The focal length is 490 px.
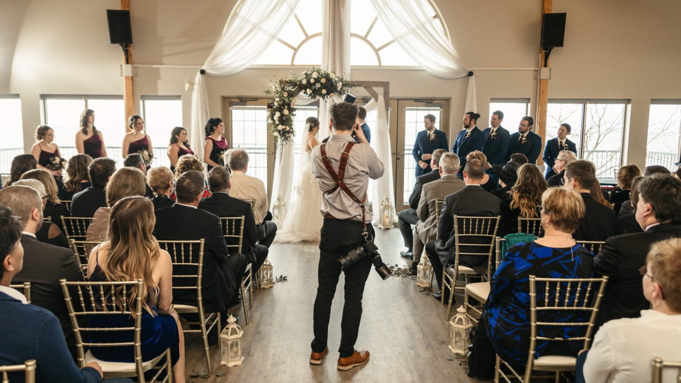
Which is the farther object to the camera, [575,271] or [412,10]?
[412,10]

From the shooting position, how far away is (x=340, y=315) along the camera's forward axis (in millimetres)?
4027

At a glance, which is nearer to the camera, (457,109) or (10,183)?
(10,183)

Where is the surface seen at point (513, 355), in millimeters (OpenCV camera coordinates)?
(873, 830, 2469)

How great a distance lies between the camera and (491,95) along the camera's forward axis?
8.45 m

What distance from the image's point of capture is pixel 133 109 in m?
8.37

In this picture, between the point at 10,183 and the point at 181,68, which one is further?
the point at 181,68

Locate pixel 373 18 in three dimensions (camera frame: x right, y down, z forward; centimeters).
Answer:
(56, -299, 844)

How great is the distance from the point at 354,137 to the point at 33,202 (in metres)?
4.10

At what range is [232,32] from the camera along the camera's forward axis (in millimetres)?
8164

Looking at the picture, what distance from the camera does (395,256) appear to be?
5867 mm

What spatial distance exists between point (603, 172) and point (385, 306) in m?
7.12

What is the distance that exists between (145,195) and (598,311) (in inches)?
114

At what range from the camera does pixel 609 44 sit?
329 inches

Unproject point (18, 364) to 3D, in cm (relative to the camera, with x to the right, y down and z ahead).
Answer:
(-96, 52, 146)

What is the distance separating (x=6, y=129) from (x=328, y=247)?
27.5 ft

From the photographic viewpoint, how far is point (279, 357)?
3.31 m

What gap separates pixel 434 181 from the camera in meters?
4.63

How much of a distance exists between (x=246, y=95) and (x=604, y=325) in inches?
300

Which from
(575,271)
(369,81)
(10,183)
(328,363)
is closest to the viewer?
(575,271)

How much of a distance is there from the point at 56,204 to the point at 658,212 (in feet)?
12.8

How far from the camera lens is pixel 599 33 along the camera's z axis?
834 cm

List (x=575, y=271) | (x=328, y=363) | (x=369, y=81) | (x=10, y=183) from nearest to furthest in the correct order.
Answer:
(x=575, y=271) → (x=328, y=363) → (x=10, y=183) → (x=369, y=81)
